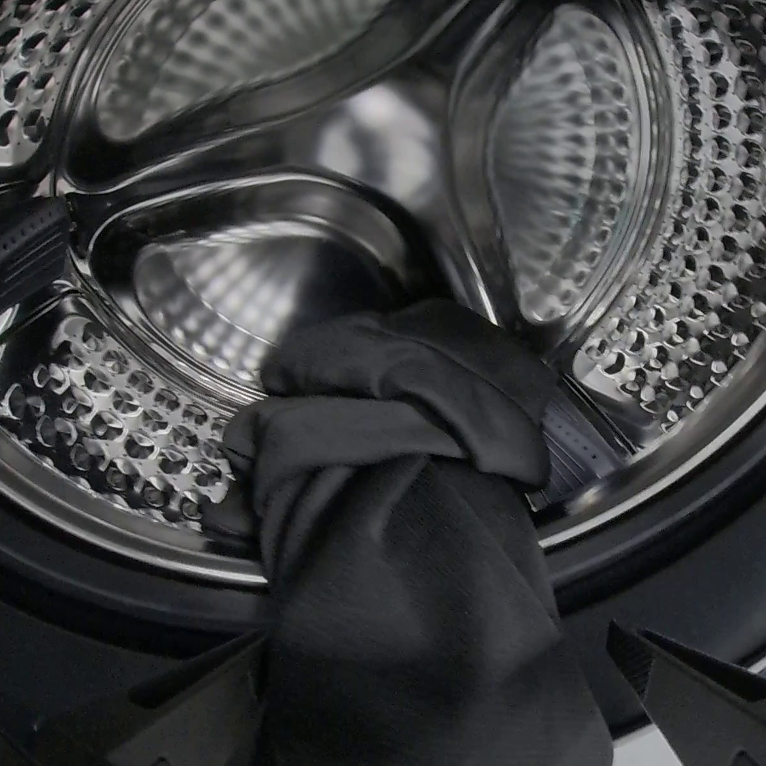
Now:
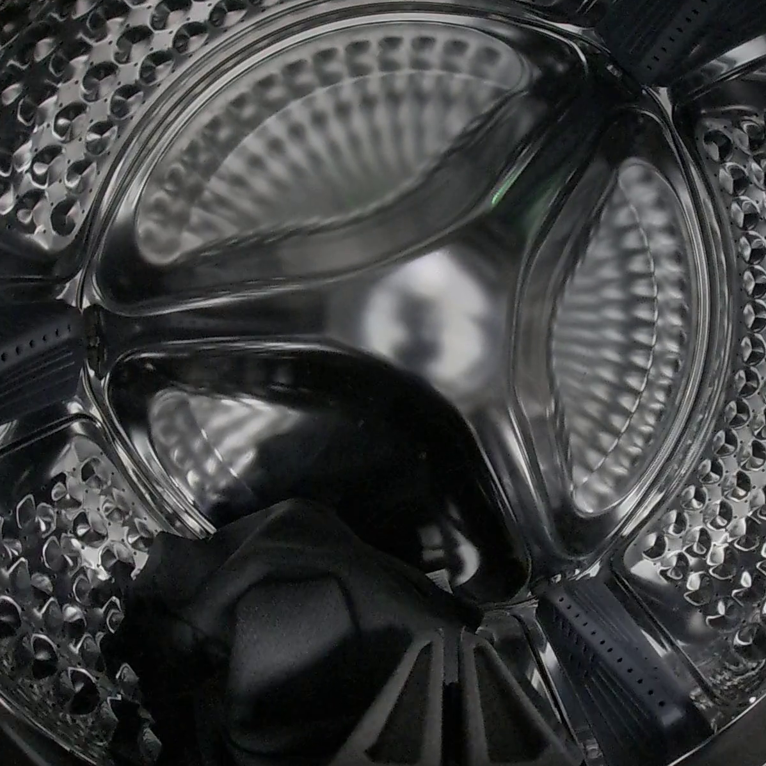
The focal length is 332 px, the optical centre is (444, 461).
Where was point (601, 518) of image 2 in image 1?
[551, 325]
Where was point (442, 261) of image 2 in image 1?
[384, 95]
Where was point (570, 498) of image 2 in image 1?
[517, 304]
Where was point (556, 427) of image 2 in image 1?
[497, 235]
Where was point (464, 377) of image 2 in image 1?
[415, 195]
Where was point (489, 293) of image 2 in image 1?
[429, 120]
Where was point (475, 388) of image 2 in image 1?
[425, 204]
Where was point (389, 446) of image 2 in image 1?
[351, 263]
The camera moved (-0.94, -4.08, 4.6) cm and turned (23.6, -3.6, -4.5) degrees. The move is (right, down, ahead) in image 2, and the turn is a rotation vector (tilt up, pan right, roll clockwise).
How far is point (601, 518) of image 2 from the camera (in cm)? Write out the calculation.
Same point in image 1: (551, 325)
Lens distortion: too large to triangulate
Depth by eye ≈ 26.2 cm
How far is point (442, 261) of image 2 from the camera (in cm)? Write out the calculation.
Same point in image 1: (384, 95)
Lens distortion: too large to triangulate
Depth by eye ≈ 16.3 cm
